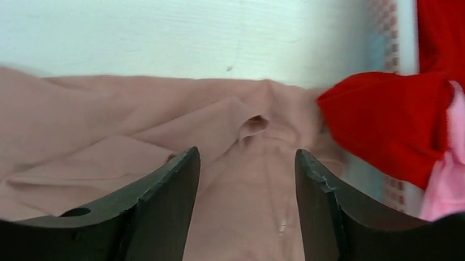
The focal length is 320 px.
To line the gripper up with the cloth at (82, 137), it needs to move 0.14 m to the left.
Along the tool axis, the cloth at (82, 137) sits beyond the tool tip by 0.07 m.
